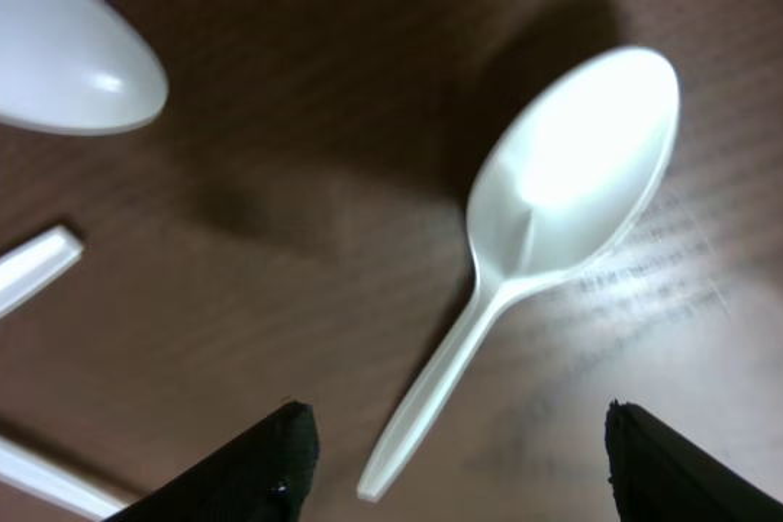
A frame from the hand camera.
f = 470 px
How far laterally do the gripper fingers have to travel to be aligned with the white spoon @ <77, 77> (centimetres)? 8.3 centimetres to the left
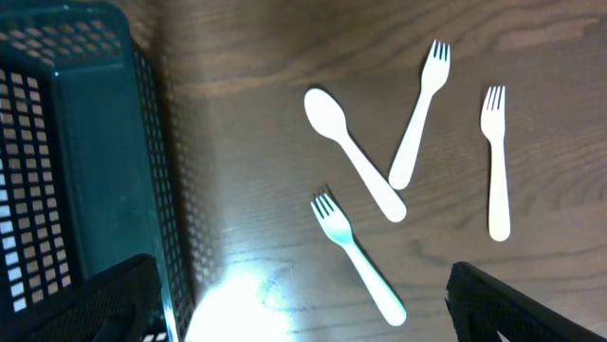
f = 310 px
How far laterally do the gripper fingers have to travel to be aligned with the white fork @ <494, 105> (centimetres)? 20.2 centimetres to the right
